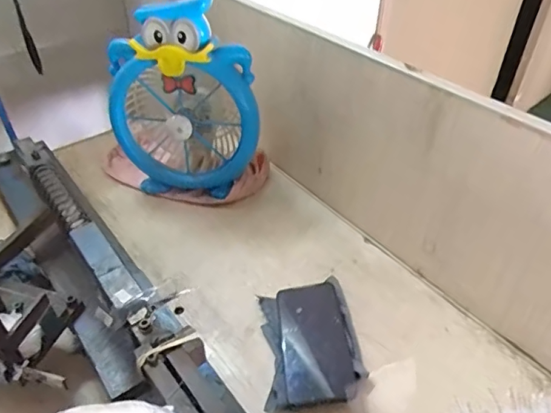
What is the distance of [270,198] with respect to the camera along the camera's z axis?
80.1 centimetres

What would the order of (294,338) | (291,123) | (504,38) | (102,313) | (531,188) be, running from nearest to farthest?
1. (102,313)
2. (531,188)
3. (294,338)
4. (291,123)
5. (504,38)

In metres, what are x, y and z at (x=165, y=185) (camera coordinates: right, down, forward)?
(-0.189, -0.036, 0.829)

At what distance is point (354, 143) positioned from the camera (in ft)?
2.310

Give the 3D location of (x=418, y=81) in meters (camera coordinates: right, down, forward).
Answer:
(0.166, -0.145, 0.563)

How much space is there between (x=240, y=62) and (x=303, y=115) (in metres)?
0.132

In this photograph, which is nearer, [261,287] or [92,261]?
[92,261]

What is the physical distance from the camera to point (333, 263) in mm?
704

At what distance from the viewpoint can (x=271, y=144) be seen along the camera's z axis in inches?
32.59

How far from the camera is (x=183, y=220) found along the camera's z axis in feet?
2.505

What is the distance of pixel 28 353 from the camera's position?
19.69 inches

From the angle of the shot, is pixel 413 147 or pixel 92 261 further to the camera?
pixel 413 147

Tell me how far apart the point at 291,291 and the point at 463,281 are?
0.223 meters

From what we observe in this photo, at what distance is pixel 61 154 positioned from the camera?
3.050 ft

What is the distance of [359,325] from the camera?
62.1 centimetres

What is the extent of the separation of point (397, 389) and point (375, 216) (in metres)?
0.259

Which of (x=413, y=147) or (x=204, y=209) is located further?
(x=204, y=209)

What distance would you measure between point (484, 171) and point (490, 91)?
201.1cm

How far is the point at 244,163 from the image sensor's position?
78.2 centimetres

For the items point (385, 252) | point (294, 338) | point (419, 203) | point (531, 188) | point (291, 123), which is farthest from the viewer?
point (291, 123)

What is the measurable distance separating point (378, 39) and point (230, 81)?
3.888 feet

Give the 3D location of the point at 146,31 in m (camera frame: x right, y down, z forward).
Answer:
(-0.171, -0.232, 0.643)

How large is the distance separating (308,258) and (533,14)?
1903 millimetres
